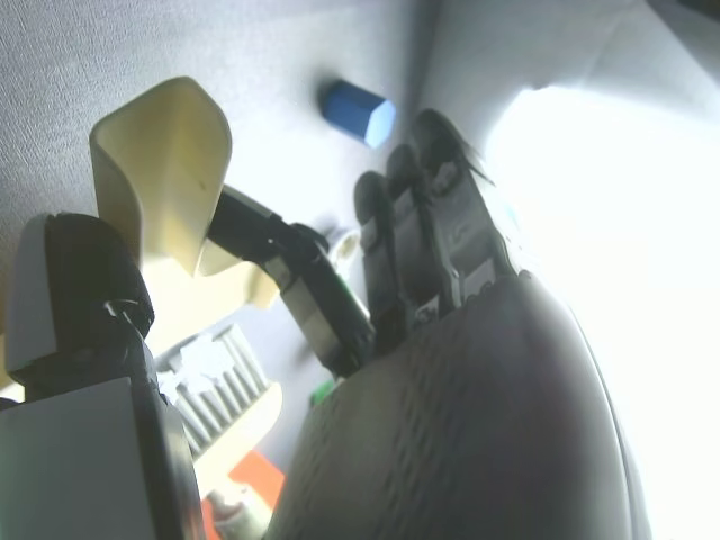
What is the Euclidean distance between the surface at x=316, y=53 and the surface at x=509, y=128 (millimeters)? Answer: roughly 163 millimetres
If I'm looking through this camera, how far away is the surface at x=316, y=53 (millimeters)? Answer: roughly 210 millimetres
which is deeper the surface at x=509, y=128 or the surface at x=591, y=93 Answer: the surface at x=509, y=128
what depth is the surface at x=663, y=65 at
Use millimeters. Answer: roughly 215 millimetres
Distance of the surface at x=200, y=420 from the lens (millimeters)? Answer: roughly 267 millimetres
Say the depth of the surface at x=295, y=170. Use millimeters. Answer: roughly 248 millimetres
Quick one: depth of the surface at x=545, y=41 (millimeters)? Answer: roughly 245 millimetres
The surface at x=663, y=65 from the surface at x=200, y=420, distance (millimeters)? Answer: roughly 378 millimetres
